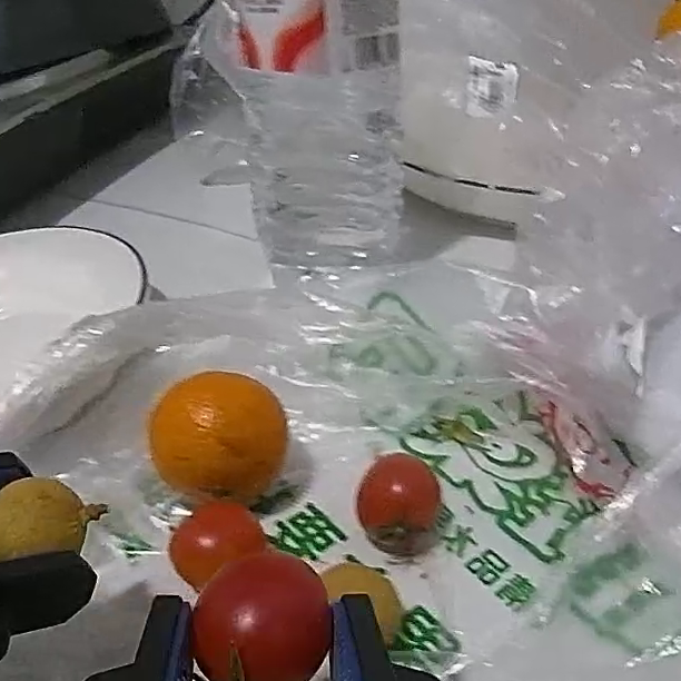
The breadth of the orange at pixel (x=215, y=426) is about 0.04 meters.
The estimated distance from the orange at pixel (x=215, y=426) to the red tomato at pixel (x=265, y=608) is 0.10 meters.
In this photo, of the red tomato at pixel (x=265, y=608) and the white plate at pixel (x=5, y=296), the one closer to the camera is the red tomato.
